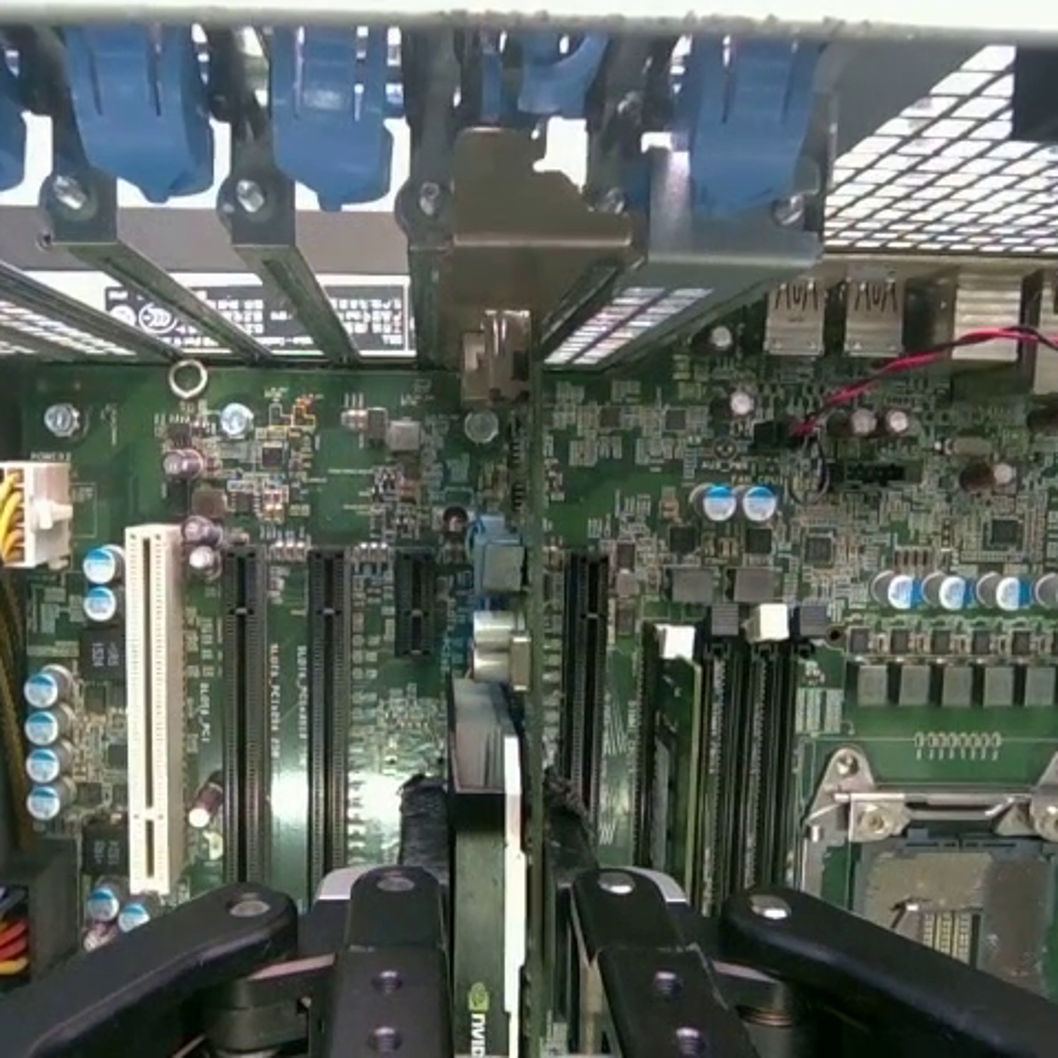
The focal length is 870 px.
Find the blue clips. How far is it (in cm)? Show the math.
Location: (329, 102)
Opposite edges: (270, 117), (384, 117)
Span in the image = 384 − 270 = 114 px
Actual span ≈ 1.1 cm
Distance = focal length × actual span / span in the image = 870 × 1.1 / 114 = 8.4 cm
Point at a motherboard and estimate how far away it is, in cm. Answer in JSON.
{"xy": [329, 505], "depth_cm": 20.9}
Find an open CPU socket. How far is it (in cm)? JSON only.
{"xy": [946, 851], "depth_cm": 21.5}
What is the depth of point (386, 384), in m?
0.21
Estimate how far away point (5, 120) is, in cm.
8.9
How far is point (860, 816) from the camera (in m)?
0.21
